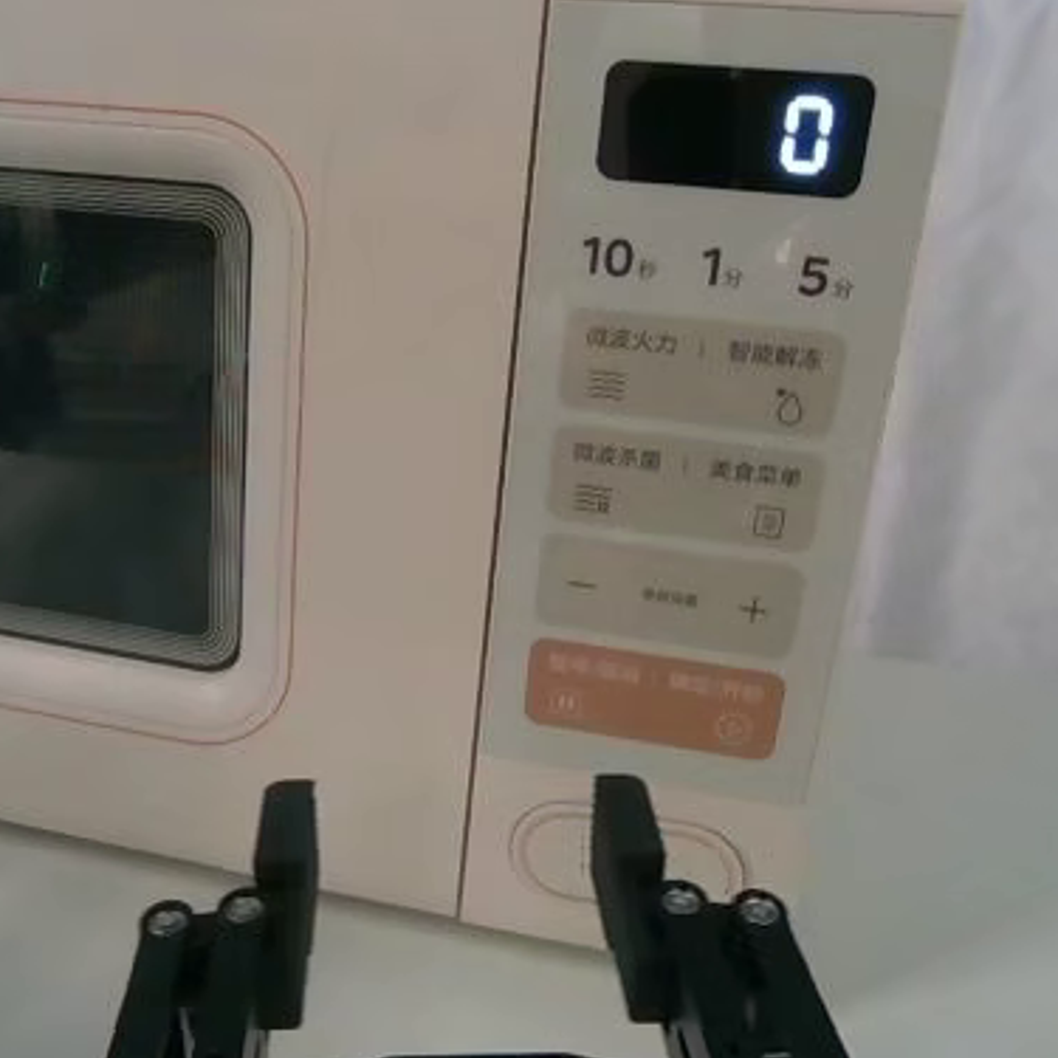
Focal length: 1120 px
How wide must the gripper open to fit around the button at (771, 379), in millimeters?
22 millimeters
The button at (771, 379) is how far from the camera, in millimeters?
237 millimeters
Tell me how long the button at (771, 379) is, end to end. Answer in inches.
2.3 inches
